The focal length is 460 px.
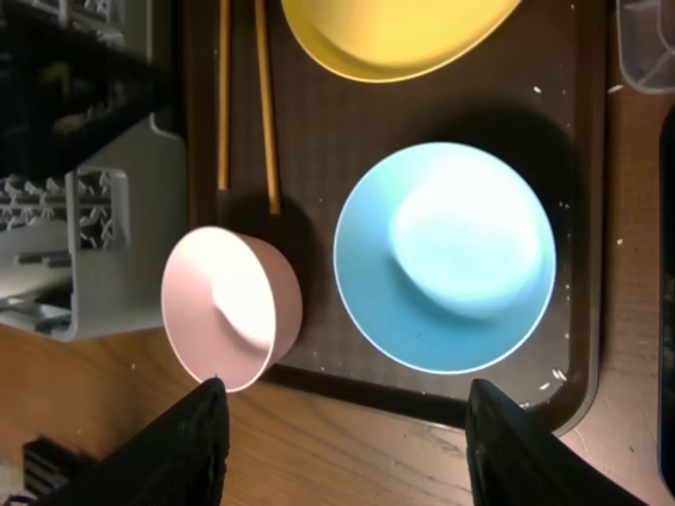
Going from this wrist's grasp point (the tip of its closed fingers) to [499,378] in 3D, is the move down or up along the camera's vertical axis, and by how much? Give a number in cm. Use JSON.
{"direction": "down", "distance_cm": 3.9}

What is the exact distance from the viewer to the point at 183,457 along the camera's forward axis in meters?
0.077

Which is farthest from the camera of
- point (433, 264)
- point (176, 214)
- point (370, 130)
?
point (176, 214)

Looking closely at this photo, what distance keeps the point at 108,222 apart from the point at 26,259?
0.112 m

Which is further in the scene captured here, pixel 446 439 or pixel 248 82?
pixel 248 82

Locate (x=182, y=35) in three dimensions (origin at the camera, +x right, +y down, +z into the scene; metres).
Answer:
(-0.135, -0.188, 0.394)

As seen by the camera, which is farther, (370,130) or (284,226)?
(284,226)

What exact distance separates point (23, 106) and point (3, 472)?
3.118ft

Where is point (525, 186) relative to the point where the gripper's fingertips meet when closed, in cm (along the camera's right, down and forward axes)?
(9.1, -6.7, 12.7)

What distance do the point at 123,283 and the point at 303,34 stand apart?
235 mm

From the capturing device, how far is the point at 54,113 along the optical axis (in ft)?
0.620

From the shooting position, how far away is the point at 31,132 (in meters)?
0.186

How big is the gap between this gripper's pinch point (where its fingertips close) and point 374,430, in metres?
0.244

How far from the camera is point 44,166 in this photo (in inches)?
7.54

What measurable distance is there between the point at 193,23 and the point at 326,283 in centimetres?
25.2

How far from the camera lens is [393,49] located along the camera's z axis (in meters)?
0.285

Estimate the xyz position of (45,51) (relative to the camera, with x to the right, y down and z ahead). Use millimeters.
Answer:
(-116, -81, 181)

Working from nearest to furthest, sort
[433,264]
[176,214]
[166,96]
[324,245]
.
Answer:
[166,96], [433,264], [324,245], [176,214]

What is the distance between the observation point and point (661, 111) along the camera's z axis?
0.703 ft

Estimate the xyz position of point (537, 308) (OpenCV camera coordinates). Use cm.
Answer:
(9.6, 2.7, 21.7)

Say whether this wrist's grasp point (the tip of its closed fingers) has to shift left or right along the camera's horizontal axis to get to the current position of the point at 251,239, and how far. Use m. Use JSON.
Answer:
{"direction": "left", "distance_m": 0.062}

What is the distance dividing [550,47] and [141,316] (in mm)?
353

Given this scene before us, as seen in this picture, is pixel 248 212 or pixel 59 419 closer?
pixel 248 212

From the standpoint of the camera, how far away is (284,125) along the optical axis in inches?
13.39

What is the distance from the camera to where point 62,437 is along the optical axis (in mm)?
573

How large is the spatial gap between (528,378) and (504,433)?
20.7 centimetres

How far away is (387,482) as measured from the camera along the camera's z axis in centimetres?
31.7
